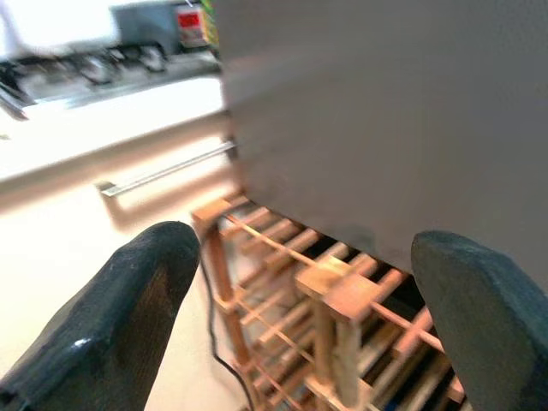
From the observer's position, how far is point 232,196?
531mm

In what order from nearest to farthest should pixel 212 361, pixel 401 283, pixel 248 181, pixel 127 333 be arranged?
pixel 127 333, pixel 401 283, pixel 248 181, pixel 212 361

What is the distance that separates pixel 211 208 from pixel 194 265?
1.353 feet

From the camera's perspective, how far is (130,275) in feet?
0.217

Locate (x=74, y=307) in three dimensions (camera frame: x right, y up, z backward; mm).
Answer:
(-36, -17, -60)

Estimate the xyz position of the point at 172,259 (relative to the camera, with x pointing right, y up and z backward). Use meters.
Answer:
(-0.025, -0.012, -0.082)

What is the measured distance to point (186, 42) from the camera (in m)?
0.814

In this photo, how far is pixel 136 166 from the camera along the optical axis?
423 mm

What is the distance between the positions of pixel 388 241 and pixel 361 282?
50 millimetres

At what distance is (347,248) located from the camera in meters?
0.398

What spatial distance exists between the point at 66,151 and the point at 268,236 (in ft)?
0.802

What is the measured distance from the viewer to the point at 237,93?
41.0 cm

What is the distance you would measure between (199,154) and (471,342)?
0.443 metres

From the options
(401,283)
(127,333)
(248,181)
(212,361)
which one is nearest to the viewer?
(127,333)

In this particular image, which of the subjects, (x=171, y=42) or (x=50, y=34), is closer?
(x=50, y=34)

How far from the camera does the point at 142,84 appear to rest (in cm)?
43.7

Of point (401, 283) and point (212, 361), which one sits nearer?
point (401, 283)

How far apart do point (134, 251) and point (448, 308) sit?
0.073 metres

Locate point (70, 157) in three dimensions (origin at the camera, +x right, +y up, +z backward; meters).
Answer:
(-0.215, 0.054, -0.359)

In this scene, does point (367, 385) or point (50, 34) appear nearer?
point (367, 385)

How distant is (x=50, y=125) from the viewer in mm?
357

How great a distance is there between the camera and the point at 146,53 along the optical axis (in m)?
0.456

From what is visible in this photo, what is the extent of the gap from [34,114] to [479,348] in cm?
45.1
